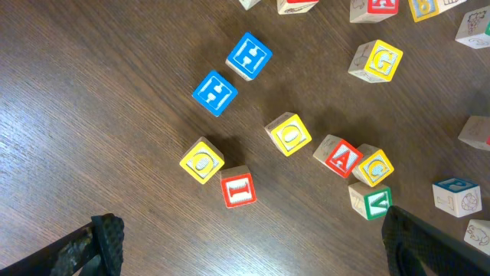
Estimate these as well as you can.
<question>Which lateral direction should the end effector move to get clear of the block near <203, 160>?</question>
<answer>right</answer>
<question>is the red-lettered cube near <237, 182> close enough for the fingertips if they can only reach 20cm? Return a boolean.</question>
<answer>true</answer>
